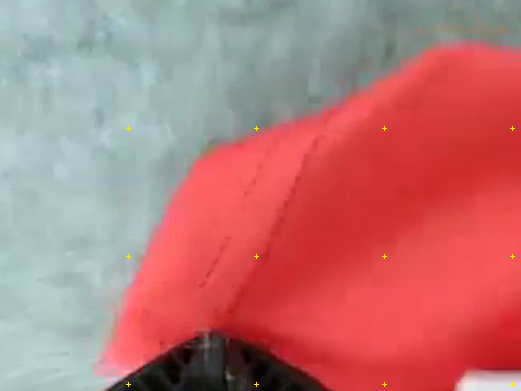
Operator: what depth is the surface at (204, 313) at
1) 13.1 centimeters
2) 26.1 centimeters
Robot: 1)
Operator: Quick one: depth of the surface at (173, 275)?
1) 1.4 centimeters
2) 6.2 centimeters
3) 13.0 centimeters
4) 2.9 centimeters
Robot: 3)
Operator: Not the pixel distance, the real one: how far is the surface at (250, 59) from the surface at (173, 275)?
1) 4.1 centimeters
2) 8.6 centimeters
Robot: 1)
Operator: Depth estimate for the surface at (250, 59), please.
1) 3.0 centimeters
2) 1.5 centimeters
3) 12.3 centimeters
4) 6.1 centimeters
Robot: 3)
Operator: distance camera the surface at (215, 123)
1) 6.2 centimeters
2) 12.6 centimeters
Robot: 2)
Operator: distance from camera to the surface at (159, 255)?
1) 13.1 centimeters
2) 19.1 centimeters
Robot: 1)
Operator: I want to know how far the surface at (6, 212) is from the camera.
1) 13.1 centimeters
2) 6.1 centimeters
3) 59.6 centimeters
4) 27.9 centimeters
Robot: 1)
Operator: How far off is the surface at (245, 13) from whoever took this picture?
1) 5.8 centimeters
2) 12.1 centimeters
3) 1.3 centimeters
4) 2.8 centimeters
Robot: 2)
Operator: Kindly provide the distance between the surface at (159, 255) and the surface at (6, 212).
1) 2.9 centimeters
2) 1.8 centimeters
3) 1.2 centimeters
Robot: 1)
